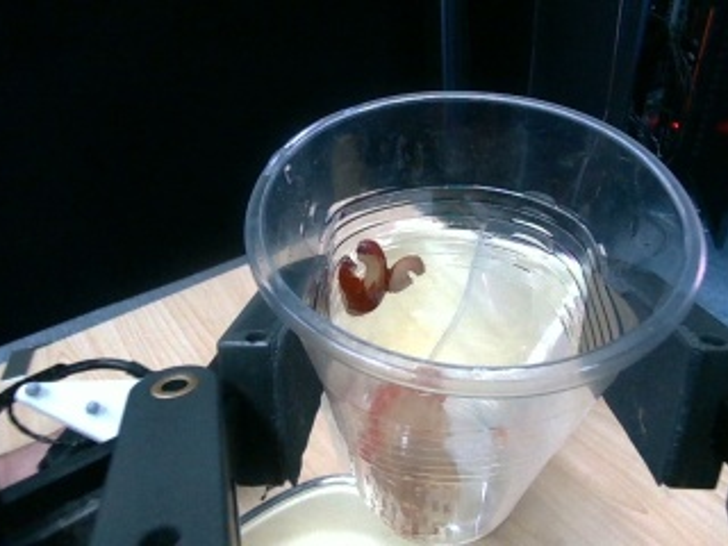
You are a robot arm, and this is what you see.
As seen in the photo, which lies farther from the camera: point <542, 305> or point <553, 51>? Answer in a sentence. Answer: Point <553, 51> lies farther out.
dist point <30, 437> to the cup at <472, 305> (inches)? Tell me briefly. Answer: Roughly 18.2 inches in a straight line.
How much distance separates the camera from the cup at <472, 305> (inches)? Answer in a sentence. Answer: The depth is 5.3 inches.
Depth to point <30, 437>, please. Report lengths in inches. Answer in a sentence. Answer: I'd estimate 17.7 inches.
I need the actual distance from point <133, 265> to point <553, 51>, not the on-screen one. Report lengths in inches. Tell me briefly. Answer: Somewhere around 50.2 inches.
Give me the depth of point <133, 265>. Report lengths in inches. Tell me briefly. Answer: Around 53.4 inches.
